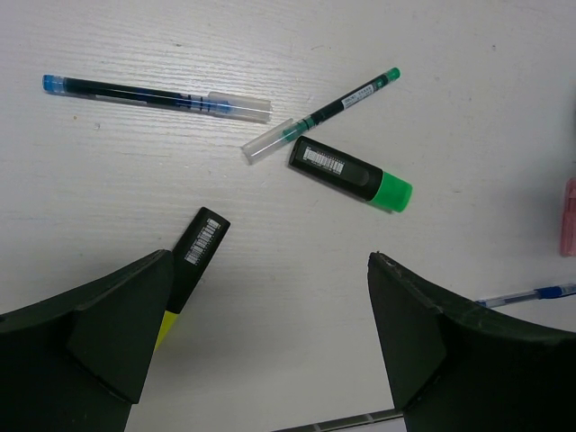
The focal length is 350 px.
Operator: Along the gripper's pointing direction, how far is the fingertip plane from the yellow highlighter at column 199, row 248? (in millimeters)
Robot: about 55 mm
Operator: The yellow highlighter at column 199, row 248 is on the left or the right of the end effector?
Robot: left
